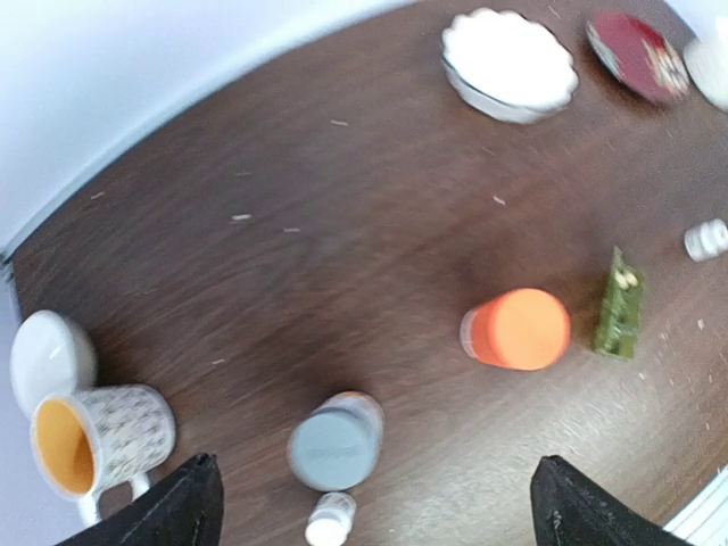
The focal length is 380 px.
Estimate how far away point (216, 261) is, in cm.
35.9
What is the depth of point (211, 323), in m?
0.349
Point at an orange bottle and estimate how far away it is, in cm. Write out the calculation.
Location: (519, 330)
Edges: (515, 290), (515, 369)
Apparent size = 369 − 290 = 79 px
True size ≈ 5.0 cm
Depth = focal length × true size ÷ apparent size = 380 × 5.0 ÷ 79 = 24.1 cm
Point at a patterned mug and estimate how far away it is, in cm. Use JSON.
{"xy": [97, 438], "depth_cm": 21.5}
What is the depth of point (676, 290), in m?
0.327
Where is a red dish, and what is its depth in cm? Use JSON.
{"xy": [630, 48], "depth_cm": 37.2}
